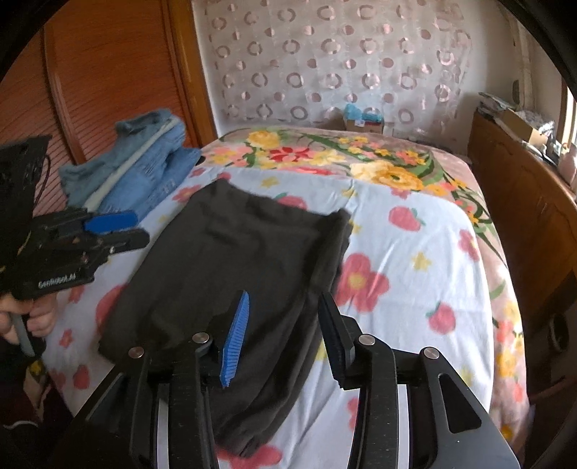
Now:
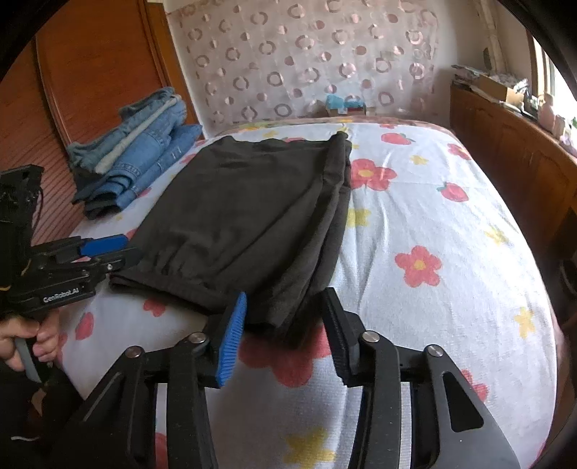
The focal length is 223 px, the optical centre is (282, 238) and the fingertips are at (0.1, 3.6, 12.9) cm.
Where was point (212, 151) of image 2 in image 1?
[201, 207]
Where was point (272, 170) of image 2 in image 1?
[257, 260]
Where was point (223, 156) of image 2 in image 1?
[212, 216]
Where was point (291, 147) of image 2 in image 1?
[285, 220]
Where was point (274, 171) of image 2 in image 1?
[260, 263]
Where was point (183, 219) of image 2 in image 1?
[164, 304]
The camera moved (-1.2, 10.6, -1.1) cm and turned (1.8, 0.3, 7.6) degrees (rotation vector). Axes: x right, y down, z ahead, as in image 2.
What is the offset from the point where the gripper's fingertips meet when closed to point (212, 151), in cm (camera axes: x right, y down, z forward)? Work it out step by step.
Match in image 1: (201, 207)
Lens distortion: too large to triangulate
Depth by eye ≈ 29.6 cm
Right of the camera ≈ -10.3 cm
Down from the camera ≈ -12.7 cm
Offset = (right, down, depth) - fingertips = (-10.3, -12.7, 29.6) - (0.1, 3.6, 12.9) = (-10.4, -16.3, 16.7) cm
Between the fingers? no
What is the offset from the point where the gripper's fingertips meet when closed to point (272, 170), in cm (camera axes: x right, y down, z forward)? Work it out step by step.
Match in image 1: (257, 260)
Lens distortion: small
With the camera's turn undone = (257, 260) rotated by (-1.8, -0.3, -7.6) degrees = (259, 270)
Disparity in y = 270 - 170 = 100 px
Pixels from centre = 270 - 238 = 32 px
Depth = (focal length · move down - pixels from centre · move ahead) / disparity = (223 · 10.6 - 32 · (-1.1)) / 100 = (2363.8 - (-35.2)) / 100 = 2399 / 100 = 24.0 cm
Right of the camera ≈ -1.2 cm
Down from the camera ≈ -7.6 cm
Offset = (right, down, depth) - fingertips = (-1.2, -7.6, 24.0) - (0.1, 3.6, 12.9) = (-1.3, -11.2, 11.1) cm
Between the fingers? no
